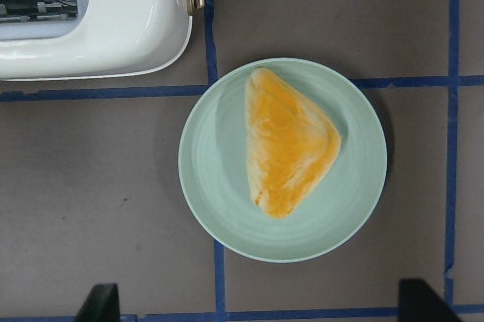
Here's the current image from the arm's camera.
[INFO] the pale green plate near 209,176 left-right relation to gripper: left
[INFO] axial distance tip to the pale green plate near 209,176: 12 in
